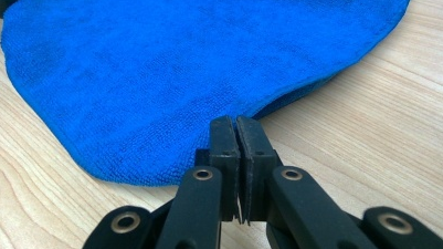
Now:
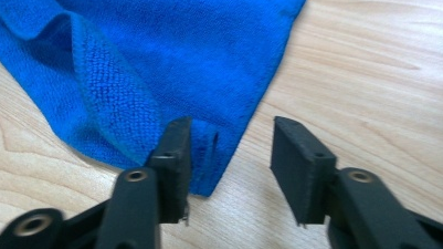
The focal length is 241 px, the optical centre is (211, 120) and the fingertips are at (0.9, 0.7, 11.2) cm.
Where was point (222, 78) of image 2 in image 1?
[337, 33]
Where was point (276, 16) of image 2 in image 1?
out of view
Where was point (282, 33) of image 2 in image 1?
out of view
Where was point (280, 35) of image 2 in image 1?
out of view
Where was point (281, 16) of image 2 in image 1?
out of view
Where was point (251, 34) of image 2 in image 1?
out of view
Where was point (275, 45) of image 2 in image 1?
[398, 2]
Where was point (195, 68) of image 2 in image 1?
[309, 24]
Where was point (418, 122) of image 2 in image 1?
out of view
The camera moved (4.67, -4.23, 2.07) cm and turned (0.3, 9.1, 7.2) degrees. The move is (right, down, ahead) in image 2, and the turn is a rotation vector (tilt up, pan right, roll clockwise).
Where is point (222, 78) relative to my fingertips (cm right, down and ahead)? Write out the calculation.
Match in image 1: (337, 33)
Lens distortion: small
Corrected for the turn = (337, 33) rotated by (-0.3, -9.1, -7.2) degrees = (281, 28)
Parallax in x = 281 − 222 = 59 px
Pixels from centre = 281 − 211 = 70 px
Depth = (focal length × move right − pixels from centre × move ahead) / parallax = (241 × 4.67 − 70 × 2.07) / 59 = (1125.47 − 144.9) / 59 = 980.57 / 59 = 16.6 cm
Right of the camera = (x − centre x) × depth / focal length = (222 − 211) × 16.6 / 241 = 0.8 cm
Down from the camera = (y − centre y) × depth / focal length = (78 − 120) × 16.6 / 241 = -2.9 cm
Offset = (right, down, depth) − fingertips = (0.8, -2.9, 16.6) − (0.9, 0.7, 11.2) = (-0.1, -3.6, 5.4) cm
If I closed now, would that point be between the fingertips? no
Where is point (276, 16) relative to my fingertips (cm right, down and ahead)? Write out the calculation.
Match in image 1: out of view, so can't triangulate
Estimated depth ≈ 16.9 cm
Right of the camera = (x − centre x) × depth / focal length = (276 − 211) × 16.9 / 241 = 4.6 cm
Down from the camera = (y − centre y) × depth / focal length = (16 − 120) × 16.9 / 241 = -7.3 cm
Offset = (right, down, depth) − fingertips = (4.6, -7.3, 16.9) − (0.9, 0.7, 11.2) = (3.7, -8.0, 5.7) cm
If I closed now, would that point be between the fingertips? no
